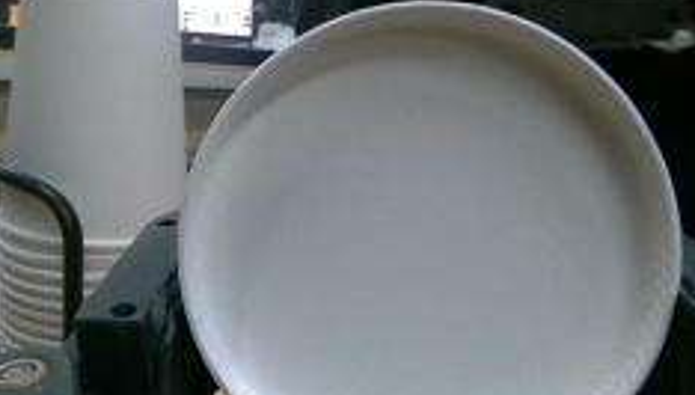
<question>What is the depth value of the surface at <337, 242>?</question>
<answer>8.3 centimetres</answer>
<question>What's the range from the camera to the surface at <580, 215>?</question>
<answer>8.3 centimetres</answer>
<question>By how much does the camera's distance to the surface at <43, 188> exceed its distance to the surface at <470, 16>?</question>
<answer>12.9 centimetres</answer>
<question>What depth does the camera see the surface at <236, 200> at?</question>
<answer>8.3 centimetres</answer>
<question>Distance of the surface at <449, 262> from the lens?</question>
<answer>8.2 centimetres</answer>
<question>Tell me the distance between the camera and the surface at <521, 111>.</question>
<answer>8.5 centimetres</answer>
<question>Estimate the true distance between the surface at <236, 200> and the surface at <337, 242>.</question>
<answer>1.4 centimetres</answer>
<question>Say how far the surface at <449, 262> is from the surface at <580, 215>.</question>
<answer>1.8 centimetres</answer>
